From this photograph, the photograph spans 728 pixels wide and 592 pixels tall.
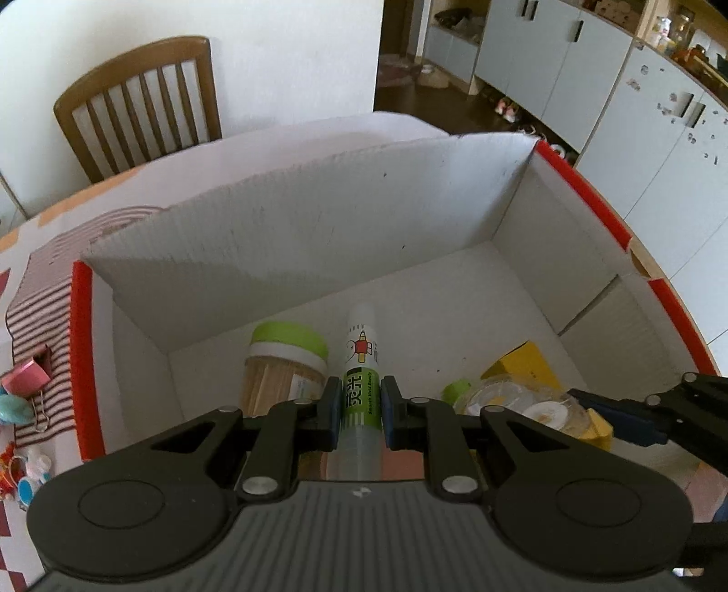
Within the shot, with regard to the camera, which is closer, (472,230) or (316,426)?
(316,426)

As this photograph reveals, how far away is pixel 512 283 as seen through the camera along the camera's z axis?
249 millimetres

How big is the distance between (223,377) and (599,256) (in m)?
0.245

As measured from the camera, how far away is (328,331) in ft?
0.718

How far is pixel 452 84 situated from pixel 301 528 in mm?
2708

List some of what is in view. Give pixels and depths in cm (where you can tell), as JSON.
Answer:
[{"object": "tape roll", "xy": [523, 405]}, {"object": "green-lidded toothpick jar", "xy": [287, 360], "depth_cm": 16.4}]

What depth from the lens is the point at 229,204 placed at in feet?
0.465

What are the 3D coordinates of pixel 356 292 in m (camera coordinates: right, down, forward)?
(-0.003, -0.008, 0.235)

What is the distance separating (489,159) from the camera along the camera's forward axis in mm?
188

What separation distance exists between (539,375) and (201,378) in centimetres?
20.7

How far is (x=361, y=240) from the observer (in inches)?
8.01

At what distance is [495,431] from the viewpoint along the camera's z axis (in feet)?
0.256

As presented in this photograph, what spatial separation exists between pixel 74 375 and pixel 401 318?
19.2 cm

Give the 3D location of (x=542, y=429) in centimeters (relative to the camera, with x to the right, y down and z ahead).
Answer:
(4.8, 3.3, 7.6)

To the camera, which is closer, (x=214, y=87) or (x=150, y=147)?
(x=214, y=87)

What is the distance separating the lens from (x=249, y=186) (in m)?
0.140

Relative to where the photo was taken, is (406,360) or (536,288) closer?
(406,360)

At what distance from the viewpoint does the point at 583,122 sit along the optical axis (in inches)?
51.43
